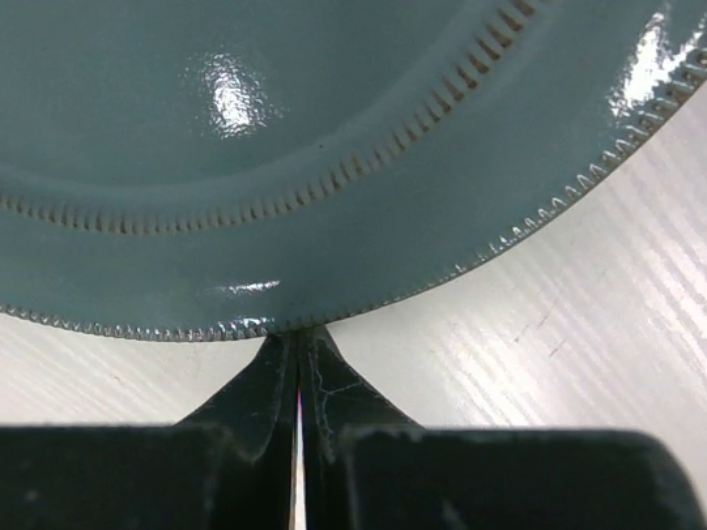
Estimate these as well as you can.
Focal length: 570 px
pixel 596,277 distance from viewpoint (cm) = 13.7
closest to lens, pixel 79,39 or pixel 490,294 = pixel 79,39
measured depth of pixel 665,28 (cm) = 10.2
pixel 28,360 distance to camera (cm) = 16.9
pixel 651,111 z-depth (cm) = 10.9
